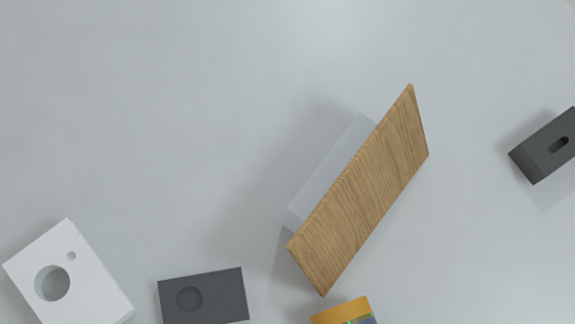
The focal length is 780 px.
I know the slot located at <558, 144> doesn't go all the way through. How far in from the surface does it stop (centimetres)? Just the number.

1.1

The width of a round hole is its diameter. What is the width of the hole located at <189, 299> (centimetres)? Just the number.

2.4

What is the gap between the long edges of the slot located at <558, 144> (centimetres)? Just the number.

0.8

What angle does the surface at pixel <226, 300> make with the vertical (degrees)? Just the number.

90

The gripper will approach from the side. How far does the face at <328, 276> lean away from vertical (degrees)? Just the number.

23

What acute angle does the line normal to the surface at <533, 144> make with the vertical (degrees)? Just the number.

0

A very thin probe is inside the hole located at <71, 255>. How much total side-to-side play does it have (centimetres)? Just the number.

0.9

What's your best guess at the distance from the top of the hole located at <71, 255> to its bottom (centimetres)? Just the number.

0.5

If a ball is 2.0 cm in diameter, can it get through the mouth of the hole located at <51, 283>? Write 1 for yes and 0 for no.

1

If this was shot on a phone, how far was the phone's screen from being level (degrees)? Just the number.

15

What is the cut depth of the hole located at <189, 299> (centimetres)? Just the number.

0.4

